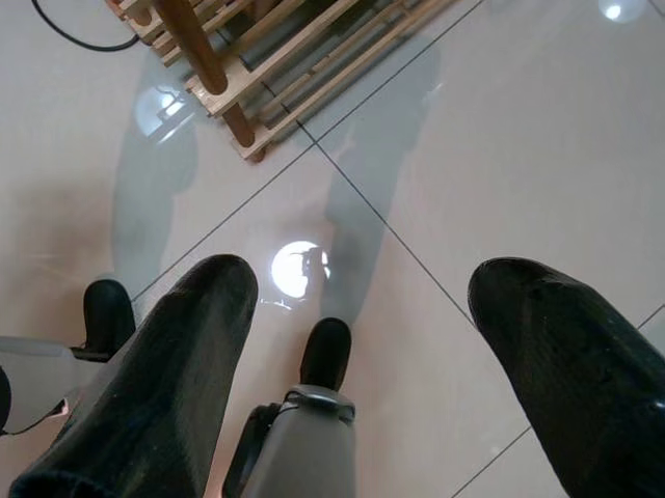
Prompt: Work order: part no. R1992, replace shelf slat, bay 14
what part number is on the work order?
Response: The part number is R1992.

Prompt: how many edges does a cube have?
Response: A cube has 12 edges.

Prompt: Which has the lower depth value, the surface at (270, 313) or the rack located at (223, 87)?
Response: rack located at (223, 87)

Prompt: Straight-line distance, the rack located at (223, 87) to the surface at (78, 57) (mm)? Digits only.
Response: 442

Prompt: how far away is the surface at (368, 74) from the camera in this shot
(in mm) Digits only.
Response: 683

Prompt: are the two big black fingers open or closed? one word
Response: Open

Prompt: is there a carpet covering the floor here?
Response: No, the floor is bare tile.

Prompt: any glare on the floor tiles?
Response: Yes, there are bright light reflections on the glossy tiles.

